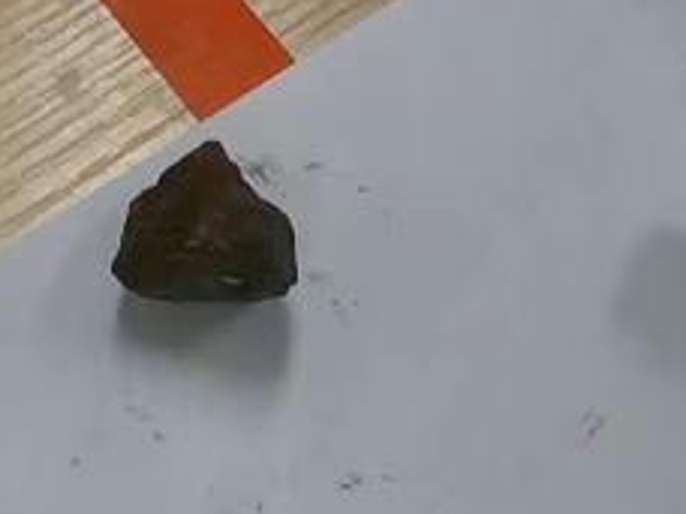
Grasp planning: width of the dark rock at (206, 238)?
2.1 cm
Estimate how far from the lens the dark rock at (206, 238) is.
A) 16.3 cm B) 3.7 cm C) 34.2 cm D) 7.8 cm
A)
